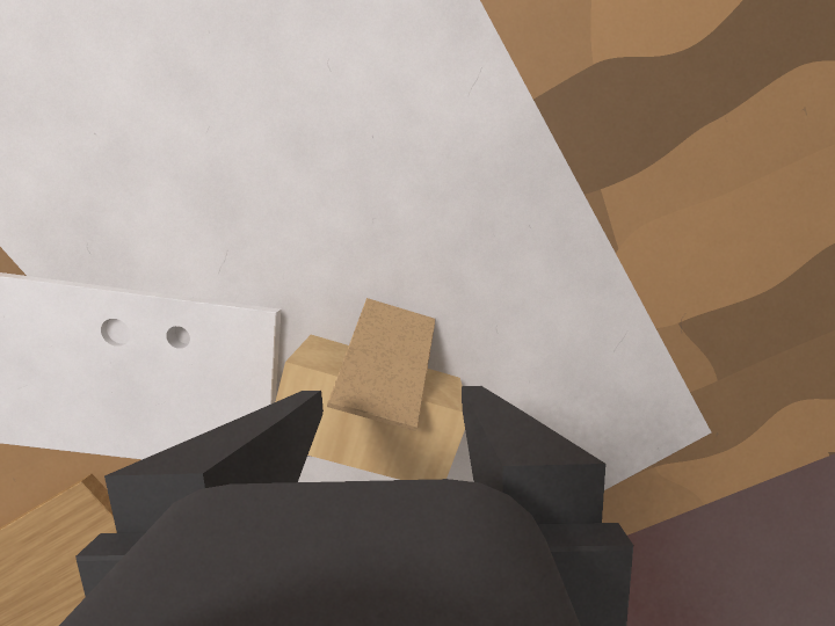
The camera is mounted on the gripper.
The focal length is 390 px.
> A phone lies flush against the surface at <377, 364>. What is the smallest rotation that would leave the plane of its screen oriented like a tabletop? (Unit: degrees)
59 deg
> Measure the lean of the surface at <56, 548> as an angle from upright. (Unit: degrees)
90 deg
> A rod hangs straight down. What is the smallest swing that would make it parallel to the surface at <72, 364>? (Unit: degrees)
90 deg
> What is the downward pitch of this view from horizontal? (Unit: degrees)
77 deg
